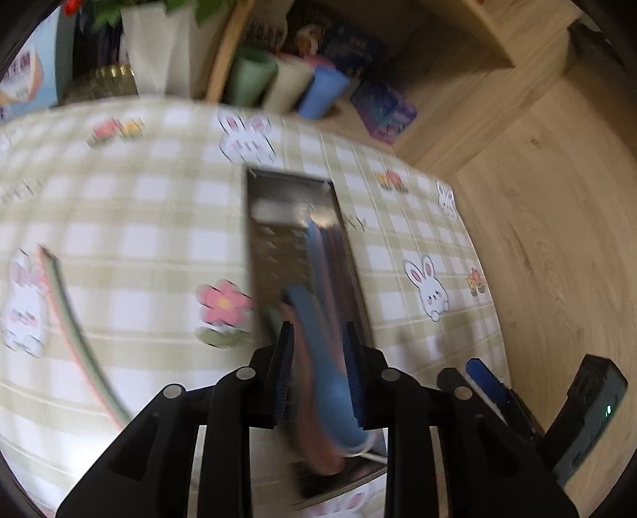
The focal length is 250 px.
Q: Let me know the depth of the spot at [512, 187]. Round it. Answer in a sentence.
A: The camera sees the spot at [512, 187] at a depth of 0.37 m.
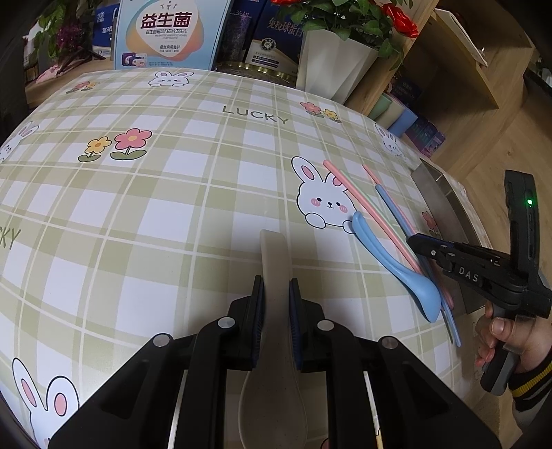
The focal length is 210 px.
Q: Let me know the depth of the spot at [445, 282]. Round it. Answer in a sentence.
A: The camera sees the spot at [445, 282] at a depth of 0.20 m.
